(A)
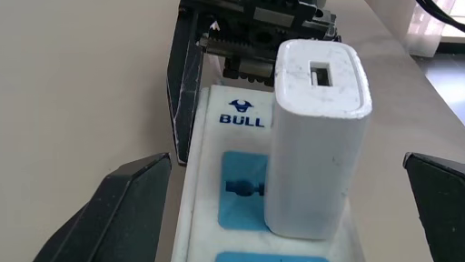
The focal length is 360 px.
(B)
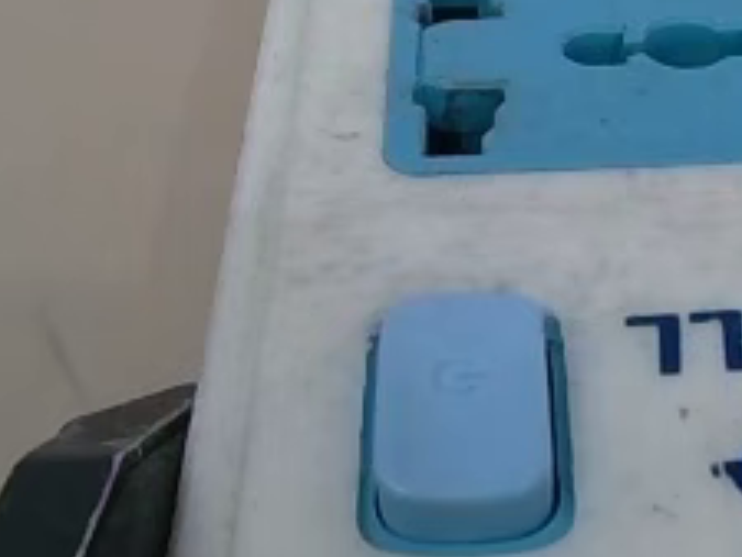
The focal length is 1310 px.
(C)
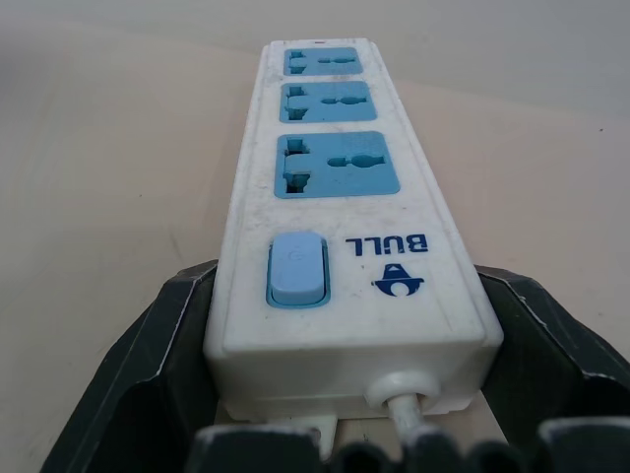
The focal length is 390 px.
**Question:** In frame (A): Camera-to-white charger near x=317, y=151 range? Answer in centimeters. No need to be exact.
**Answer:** 9 cm

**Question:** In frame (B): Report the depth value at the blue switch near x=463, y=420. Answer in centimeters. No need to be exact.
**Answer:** 8 cm

